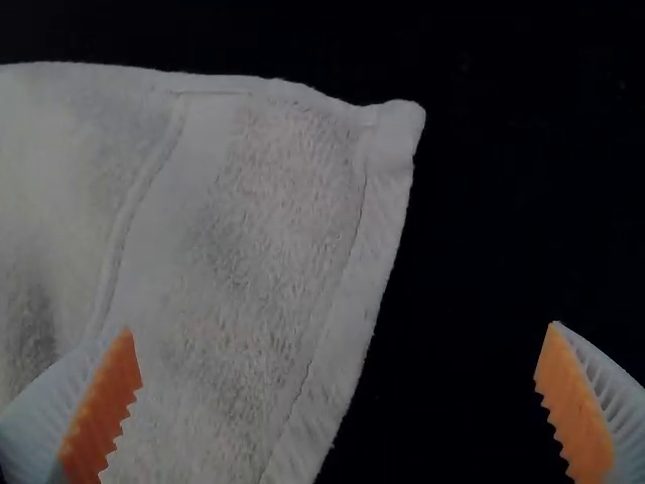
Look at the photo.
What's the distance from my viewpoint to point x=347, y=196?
15.5cm or so.
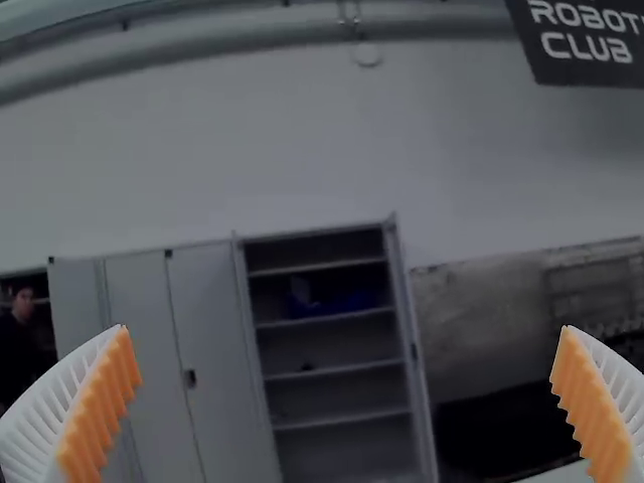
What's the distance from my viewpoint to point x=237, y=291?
344.1cm or so.
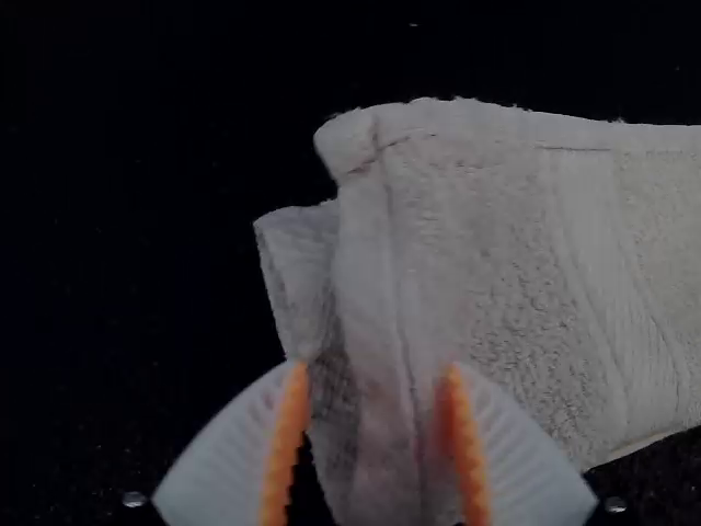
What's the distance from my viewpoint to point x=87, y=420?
13.5cm or so.
